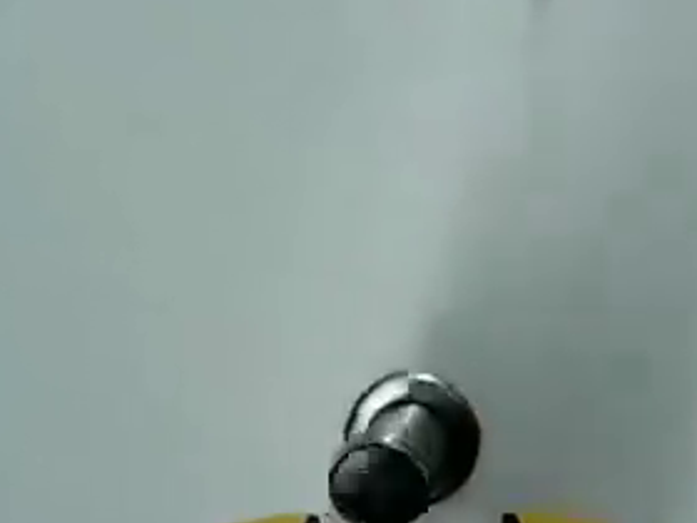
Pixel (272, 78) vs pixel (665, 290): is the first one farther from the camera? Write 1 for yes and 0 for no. 1
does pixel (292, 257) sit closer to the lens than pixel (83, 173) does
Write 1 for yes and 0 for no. 1
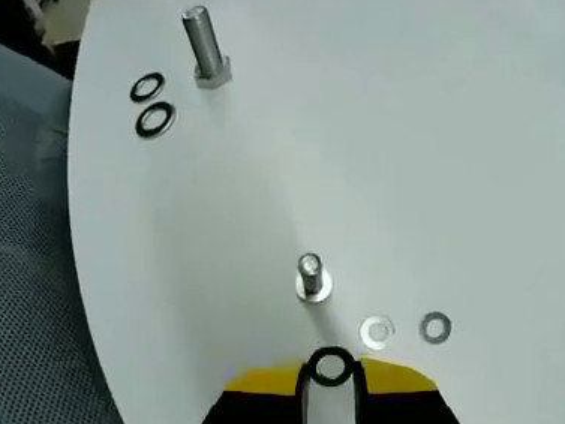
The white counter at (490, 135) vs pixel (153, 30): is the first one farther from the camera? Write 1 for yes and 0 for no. 0
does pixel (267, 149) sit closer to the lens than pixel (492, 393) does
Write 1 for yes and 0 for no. 0
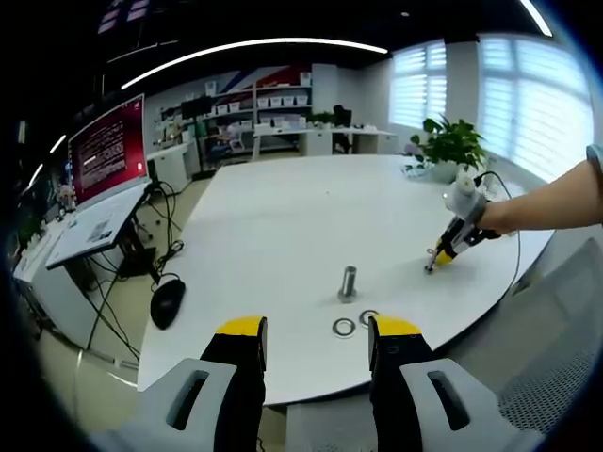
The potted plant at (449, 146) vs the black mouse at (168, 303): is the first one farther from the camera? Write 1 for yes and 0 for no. 1
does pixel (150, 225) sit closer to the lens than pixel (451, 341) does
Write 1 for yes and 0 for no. 0
